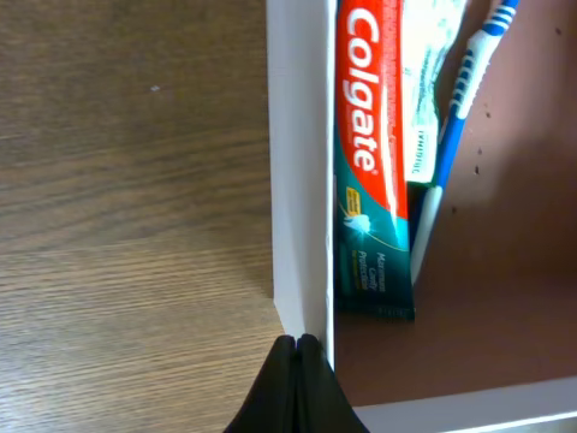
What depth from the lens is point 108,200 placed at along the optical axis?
0.532 feet

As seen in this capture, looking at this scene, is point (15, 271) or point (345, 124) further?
point (15, 271)

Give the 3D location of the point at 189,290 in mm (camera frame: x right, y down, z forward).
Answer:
(-44, 33, 174)

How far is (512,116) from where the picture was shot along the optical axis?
182mm

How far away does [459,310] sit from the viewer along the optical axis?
165mm

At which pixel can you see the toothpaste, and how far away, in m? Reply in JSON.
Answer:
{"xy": [370, 134], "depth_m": 0.123}

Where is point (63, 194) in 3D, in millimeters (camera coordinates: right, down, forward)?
(-91, -9, 159)

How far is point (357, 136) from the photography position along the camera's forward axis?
0.124 m

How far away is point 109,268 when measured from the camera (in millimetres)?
167

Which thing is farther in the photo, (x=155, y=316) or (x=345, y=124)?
(x=155, y=316)

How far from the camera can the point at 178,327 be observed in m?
0.177

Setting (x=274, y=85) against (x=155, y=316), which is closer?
(x=274, y=85)

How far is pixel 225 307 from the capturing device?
0.179m

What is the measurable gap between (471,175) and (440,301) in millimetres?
62

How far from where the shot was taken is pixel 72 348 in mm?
171

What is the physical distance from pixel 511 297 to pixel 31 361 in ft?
0.704

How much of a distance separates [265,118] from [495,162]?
4.45 inches

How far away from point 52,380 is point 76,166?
9.4 cm
